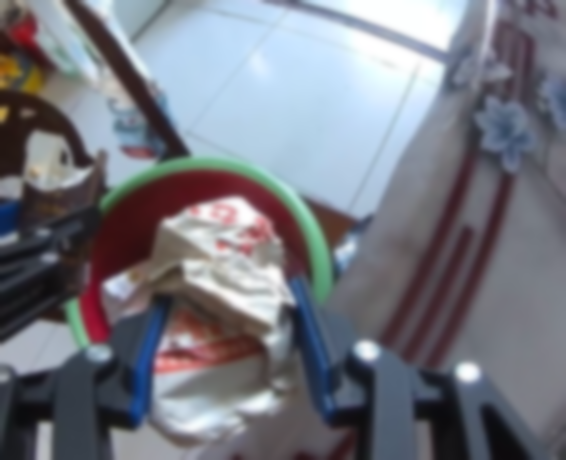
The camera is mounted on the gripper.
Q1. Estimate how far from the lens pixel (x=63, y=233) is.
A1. Approximately 13.7 centimetres

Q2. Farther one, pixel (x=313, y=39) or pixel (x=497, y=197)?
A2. Pixel (x=313, y=39)

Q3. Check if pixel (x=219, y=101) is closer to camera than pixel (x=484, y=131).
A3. No

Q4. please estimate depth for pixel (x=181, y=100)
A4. Approximately 116.0 centimetres

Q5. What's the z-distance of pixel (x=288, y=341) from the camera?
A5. Approximately 10.0 centimetres

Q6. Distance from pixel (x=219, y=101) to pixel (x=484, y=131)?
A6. Approximately 106.0 centimetres

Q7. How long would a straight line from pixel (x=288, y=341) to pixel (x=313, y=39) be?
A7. Approximately 133.3 centimetres

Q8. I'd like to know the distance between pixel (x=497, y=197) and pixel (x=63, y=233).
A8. Approximately 25.8 centimetres

